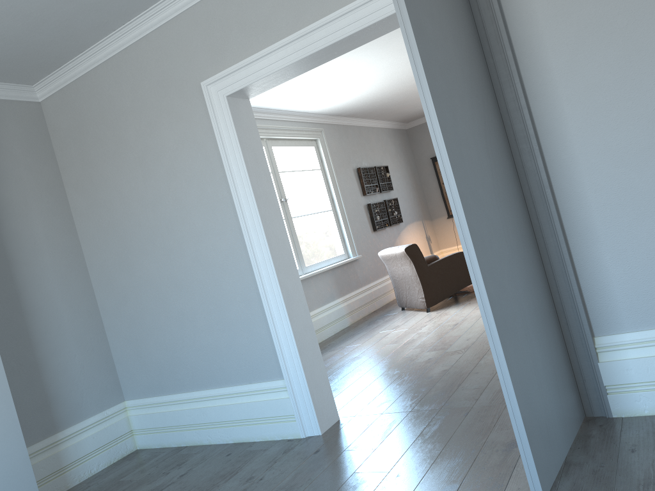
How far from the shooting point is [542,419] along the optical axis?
216 centimetres

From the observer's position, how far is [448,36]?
227 centimetres

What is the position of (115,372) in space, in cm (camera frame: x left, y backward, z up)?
(156, -418, -96)

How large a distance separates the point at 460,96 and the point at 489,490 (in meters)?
1.53

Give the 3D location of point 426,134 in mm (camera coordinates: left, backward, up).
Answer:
(-1780, -10215, 1932)

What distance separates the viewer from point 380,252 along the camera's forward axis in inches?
274

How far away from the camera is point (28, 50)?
3.54 m

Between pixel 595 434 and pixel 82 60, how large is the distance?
373 centimetres

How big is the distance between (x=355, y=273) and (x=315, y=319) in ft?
4.25

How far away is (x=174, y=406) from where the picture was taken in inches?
154

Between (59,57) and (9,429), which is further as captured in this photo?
(59,57)

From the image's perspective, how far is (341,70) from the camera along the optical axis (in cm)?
583

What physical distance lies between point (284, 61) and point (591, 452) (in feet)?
7.82

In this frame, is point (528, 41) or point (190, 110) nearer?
point (528, 41)

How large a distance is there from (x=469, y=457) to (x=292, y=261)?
1.55 metres

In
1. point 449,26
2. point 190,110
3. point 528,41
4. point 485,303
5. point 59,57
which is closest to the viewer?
point 485,303

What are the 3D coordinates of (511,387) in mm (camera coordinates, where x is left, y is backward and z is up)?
(-650, -2004, -513)

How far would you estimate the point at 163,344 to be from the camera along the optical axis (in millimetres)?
3911

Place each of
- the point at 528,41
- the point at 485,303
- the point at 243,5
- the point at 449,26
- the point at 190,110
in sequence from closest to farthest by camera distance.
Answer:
1. the point at 485,303
2. the point at 449,26
3. the point at 528,41
4. the point at 243,5
5. the point at 190,110

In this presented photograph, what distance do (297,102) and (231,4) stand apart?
3.42m

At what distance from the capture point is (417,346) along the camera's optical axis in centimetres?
490

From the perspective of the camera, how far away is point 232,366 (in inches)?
143

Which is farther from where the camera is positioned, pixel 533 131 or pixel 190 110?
pixel 190 110
